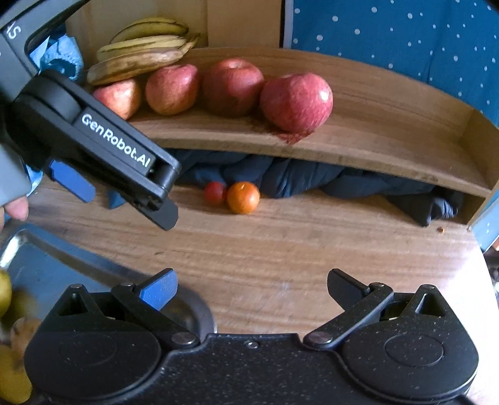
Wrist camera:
Quick check: width of the small orange at (243, 196)? A rough figure will do. Approx. 3 centimeters
